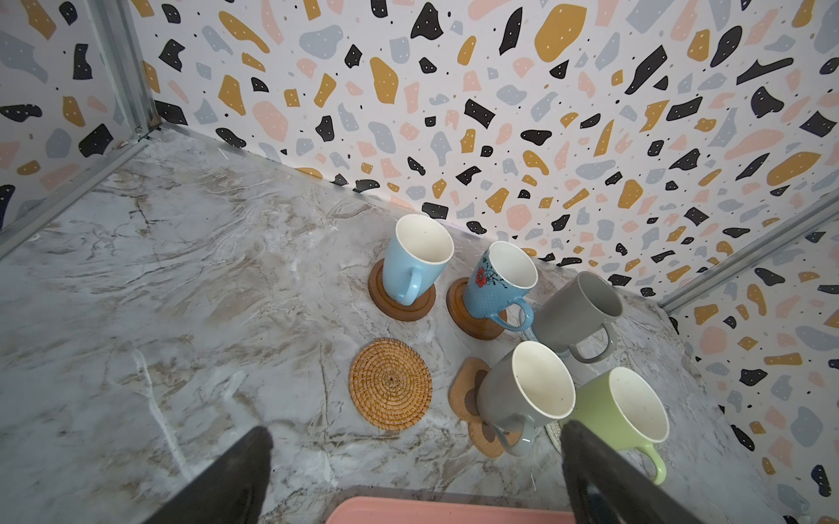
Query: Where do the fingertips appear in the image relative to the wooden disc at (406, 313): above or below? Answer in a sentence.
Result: The fingertips appear below the wooden disc at (406, 313) in the image.
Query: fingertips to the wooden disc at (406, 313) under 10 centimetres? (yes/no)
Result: no
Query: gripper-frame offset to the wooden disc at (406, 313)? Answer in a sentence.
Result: The gripper should go 1.1 centimetres left, 15.5 centimetres down and 29.3 centimetres forward.
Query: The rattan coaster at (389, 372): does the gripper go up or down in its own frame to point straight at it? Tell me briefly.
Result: Shift down.
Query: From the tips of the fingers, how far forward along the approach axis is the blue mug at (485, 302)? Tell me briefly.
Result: It's 30.5 centimetres.
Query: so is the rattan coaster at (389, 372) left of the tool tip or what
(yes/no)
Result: yes
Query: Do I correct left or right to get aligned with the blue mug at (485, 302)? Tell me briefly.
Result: Right for the blue mug at (485, 302).
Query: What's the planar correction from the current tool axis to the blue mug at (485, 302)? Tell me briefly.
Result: You'd move 10.4 centimetres right and 14.5 centimetres down.
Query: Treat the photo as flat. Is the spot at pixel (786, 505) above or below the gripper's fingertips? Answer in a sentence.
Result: In the photo, the spot at pixel (786, 505) is below the gripper's fingertips.
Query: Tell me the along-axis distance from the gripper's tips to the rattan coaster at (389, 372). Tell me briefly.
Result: Roughly 21.6 centimetres ahead of the tips.
